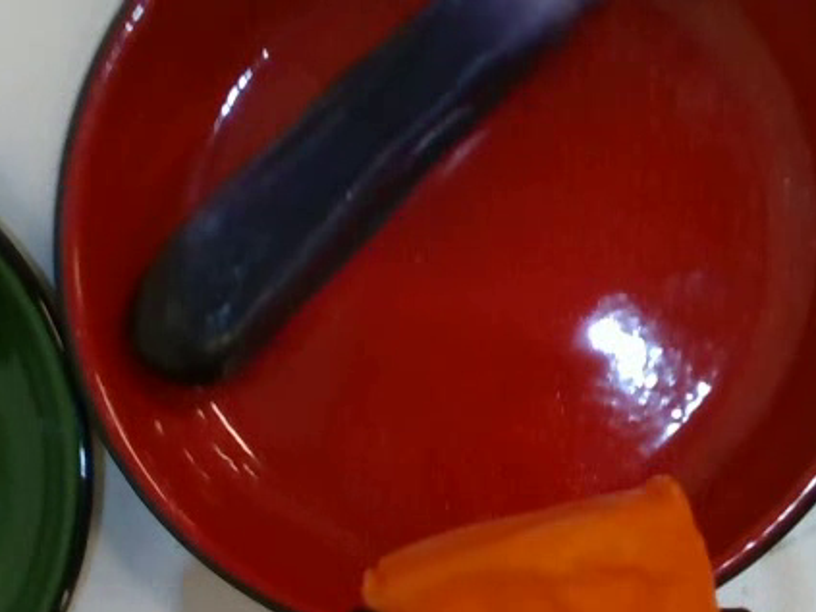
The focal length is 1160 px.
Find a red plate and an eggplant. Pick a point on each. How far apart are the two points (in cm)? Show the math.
Red plate: at (652, 275), depth ≈ 35.8 cm
Eggplant: at (284, 222), depth ≈ 33.8 cm
Gap in the image plane ≈ 11.2 cm
Depth gap = 35.8 − 33.8 = 2.0 cm
Distance = √(gap in the image plane² + depth gap²) = √(11.2² + 2.0²) = 11.4 cm
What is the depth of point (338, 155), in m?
0.34
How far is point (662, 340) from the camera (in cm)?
35.8
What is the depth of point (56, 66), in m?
0.39
